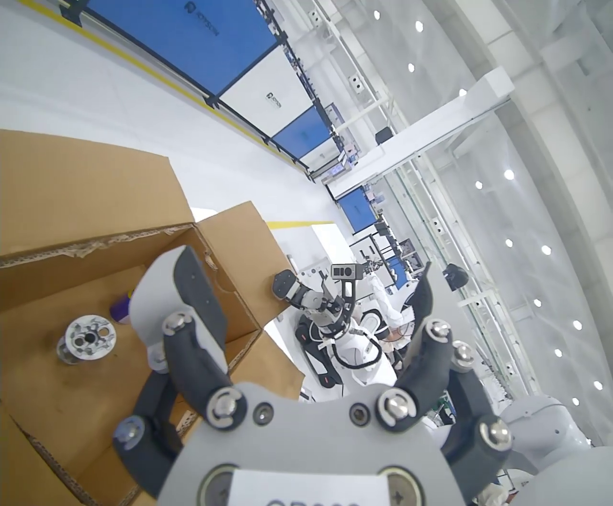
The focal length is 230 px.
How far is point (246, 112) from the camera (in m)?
3.098
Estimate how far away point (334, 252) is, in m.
1.800
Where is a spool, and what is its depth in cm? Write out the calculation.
Position in the image: (90, 338)
Edges: (80, 316), (90, 360)
Size in pixels = sqrt((90 - 80)**2 + (360 - 316)**2) = 45 px
True size ~ 5.9 cm
Distance = focal length * true size / size in pixels = 230 * 5.9 / 45 = 30.2 cm
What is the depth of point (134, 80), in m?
1.652
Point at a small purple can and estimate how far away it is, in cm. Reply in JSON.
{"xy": [120, 310], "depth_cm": 33.5}
